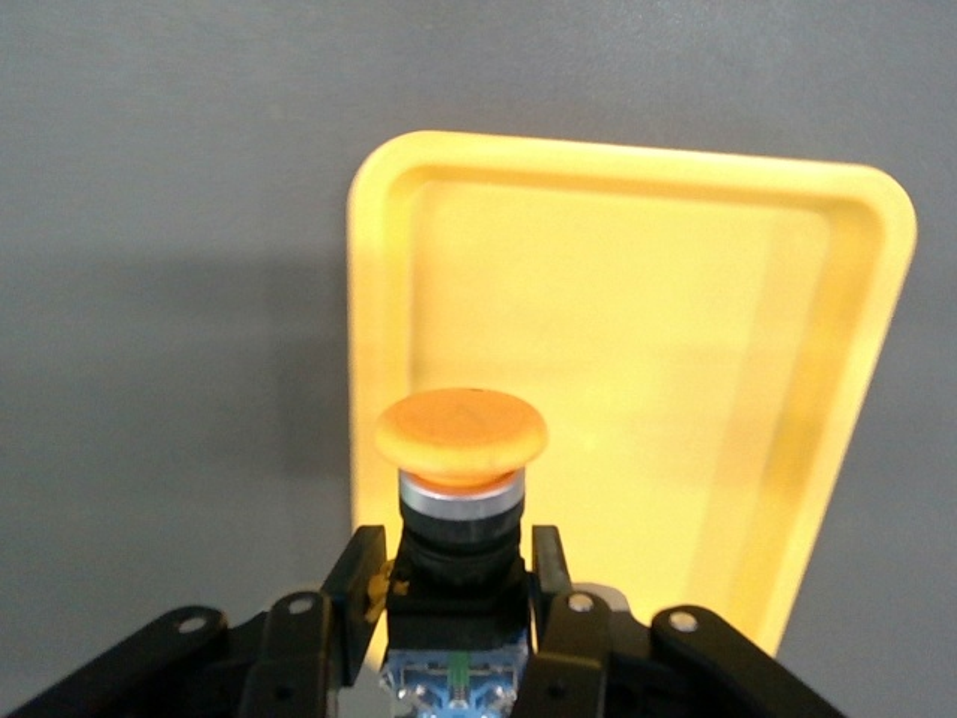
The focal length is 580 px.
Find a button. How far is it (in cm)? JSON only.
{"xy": [461, 449], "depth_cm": 12.2}
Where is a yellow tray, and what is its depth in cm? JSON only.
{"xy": [673, 299], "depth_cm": 30.8}
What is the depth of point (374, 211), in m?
0.267
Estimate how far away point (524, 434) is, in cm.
13.0
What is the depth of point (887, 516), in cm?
36.0
